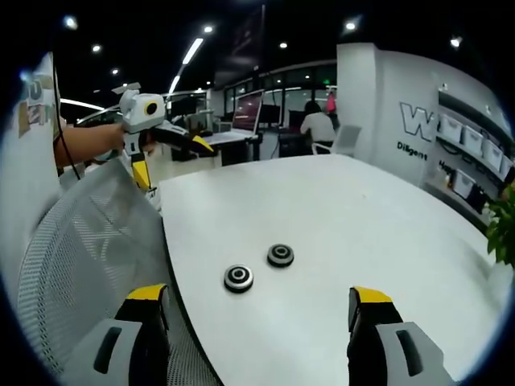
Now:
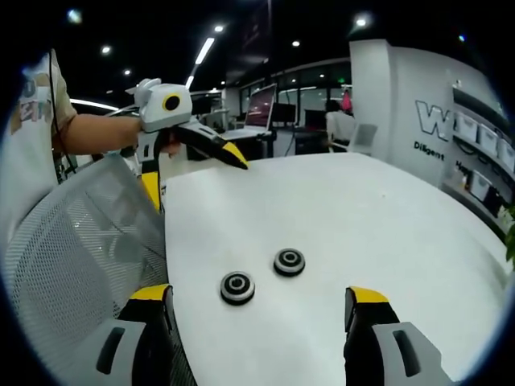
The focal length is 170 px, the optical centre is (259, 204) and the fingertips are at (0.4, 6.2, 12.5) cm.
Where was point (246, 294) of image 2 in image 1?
[246, 283]
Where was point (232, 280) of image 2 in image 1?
[235, 271]
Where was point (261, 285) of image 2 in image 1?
[257, 275]
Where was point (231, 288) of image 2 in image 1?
[234, 278]
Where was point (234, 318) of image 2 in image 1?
[237, 305]
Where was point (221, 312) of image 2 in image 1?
[226, 299]
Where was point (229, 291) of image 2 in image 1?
[232, 281]
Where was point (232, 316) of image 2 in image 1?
[236, 303]
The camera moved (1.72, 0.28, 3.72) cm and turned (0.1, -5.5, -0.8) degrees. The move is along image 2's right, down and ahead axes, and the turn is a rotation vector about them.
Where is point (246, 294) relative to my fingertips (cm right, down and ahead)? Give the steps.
Same point in image 1: (246, 283)
Lens distortion: too large to triangulate
Estimated depth ≈ 17.5 cm
Right of the camera ≈ -1.5 cm
Down from the camera ≈ 10.4 cm
Offset = (right, down, depth) - fingertips = (-1.5, 10.4, 17.5) - (0.4, 6.2, 12.5) = (-1.9, 4.2, 5.0) cm
Between the fingers? no
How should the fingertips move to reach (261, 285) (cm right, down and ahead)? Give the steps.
Same point in image 1: (257, 275)
Lens distortion: too large to triangulate
Estimated depth ≈ 20.5 cm
Right of the camera ≈ 0.2 cm
Down from the camera ≈ 10.6 cm
Offset = (right, down, depth) - fingertips = (0.2, 10.6, 20.5) - (0.4, 6.2, 12.5) = (-0.2, 4.4, 8.0) cm
Between the fingers? no
